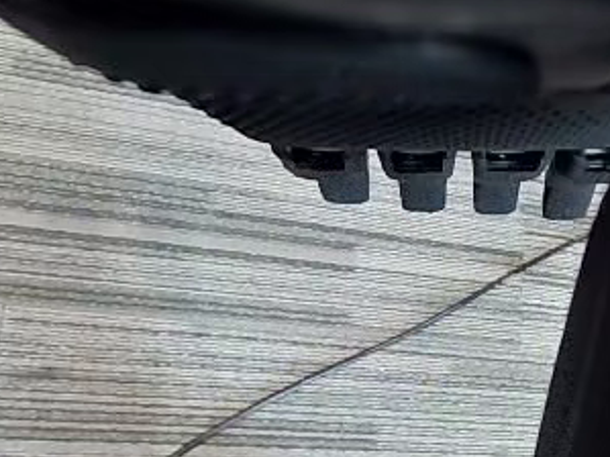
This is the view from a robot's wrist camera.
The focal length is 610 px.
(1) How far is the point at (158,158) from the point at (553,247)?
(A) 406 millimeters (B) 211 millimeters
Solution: (A) 406 millimeters
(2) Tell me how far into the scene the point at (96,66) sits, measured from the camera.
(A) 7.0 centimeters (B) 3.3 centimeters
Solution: (A) 7.0 centimeters
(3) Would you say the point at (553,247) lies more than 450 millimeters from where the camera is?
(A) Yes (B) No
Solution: (A) Yes
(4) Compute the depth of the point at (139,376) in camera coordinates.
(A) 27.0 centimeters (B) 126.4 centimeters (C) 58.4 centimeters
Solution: (C) 58.4 centimeters
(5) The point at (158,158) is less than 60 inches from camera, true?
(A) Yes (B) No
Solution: (A) Yes
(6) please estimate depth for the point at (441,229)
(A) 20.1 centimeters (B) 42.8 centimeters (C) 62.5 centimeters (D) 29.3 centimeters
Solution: (C) 62.5 centimeters
